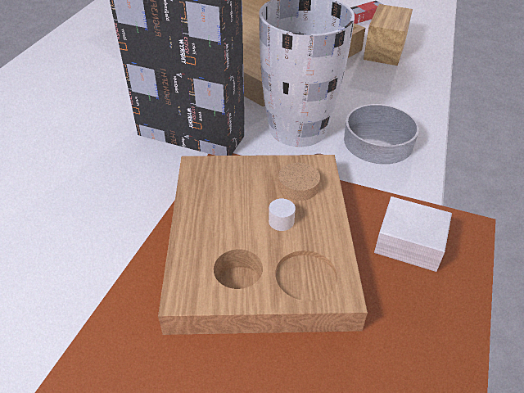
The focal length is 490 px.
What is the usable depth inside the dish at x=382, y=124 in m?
0.022

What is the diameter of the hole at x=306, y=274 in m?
0.050

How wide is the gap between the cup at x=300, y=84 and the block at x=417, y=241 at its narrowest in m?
0.124

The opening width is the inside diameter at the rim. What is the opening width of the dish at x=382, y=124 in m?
0.076

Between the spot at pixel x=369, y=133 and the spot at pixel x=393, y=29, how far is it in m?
0.184

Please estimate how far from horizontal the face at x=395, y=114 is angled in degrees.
88

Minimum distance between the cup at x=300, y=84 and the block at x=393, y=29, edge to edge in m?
0.155

